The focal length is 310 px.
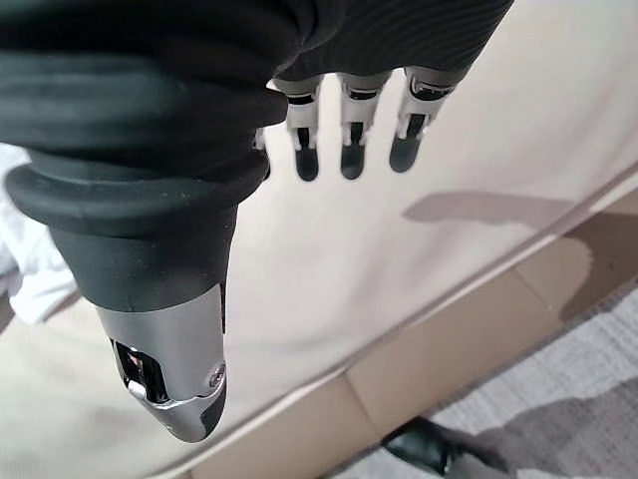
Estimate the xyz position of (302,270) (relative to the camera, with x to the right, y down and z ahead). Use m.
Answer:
(-0.002, 0.014, 0.275)

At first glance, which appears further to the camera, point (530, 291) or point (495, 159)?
point (530, 291)

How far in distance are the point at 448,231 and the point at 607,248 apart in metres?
0.225

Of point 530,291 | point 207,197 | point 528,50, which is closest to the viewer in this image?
point 207,197

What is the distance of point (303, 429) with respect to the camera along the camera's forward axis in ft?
1.246

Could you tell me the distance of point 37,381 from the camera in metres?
0.263

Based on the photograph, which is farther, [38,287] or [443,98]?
[38,287]

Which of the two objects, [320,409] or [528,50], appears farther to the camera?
[320,409]

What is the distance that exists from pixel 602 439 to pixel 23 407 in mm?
751

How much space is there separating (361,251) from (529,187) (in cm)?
16.9

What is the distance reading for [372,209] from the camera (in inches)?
10.56

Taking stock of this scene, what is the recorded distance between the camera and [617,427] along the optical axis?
1.598ft

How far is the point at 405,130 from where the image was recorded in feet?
0.493

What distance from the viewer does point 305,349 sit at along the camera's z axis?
321 mm

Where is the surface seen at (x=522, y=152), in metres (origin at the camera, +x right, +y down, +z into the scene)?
(0.184, -0.087, 0.269)

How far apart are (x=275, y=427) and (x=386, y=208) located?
0.940ft

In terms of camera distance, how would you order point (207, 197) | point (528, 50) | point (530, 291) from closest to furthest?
point (207, 197), point (528, 50), point (530, 291)

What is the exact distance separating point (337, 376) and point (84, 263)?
363mm

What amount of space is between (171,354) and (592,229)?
46.5 cm

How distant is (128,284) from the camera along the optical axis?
6.6cm

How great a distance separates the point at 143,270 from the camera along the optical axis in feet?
0.212

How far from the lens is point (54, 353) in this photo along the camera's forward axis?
0.261 meters

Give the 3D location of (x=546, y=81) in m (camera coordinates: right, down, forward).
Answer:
(0.188, -0.136, 0.247)
